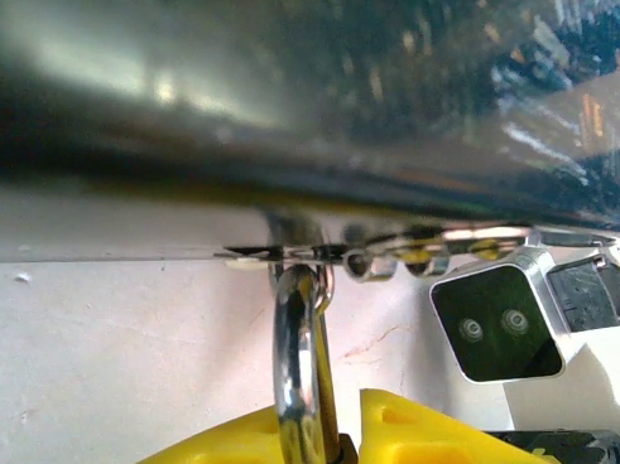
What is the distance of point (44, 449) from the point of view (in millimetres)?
93

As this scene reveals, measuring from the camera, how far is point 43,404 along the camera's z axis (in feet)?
0.307

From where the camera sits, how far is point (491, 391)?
0.247m

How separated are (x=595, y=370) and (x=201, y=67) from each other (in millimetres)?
179

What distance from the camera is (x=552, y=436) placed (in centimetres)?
15.2

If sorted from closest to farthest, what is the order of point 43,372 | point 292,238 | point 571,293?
1. point 292,238
2. point 43,372
3. point 571,293

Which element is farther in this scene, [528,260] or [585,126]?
[528,260]

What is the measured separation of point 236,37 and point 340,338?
133 mm

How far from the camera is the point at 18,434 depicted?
0.090 m

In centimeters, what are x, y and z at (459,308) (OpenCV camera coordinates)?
(5.5, 2.8, 18.3)

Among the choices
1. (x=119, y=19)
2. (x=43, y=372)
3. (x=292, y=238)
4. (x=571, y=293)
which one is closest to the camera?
(x=119, y=19)

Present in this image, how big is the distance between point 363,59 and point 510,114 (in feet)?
0.085

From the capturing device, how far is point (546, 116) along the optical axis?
68 millimetres

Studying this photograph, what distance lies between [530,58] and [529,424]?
0.166 m

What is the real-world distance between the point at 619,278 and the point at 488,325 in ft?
0.149

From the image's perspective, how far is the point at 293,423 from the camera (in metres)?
0.062

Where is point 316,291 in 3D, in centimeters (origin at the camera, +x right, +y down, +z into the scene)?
(0.1, 0.8, 6.6)

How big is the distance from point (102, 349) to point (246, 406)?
43 millimetres

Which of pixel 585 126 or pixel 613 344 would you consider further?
pixel 613 344

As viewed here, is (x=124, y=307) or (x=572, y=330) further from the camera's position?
(x=572, y=330)

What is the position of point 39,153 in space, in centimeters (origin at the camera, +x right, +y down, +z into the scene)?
(-1.9, -0.5, 3.5)

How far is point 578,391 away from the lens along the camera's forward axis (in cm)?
17.2

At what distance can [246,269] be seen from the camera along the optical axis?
0.440 feet
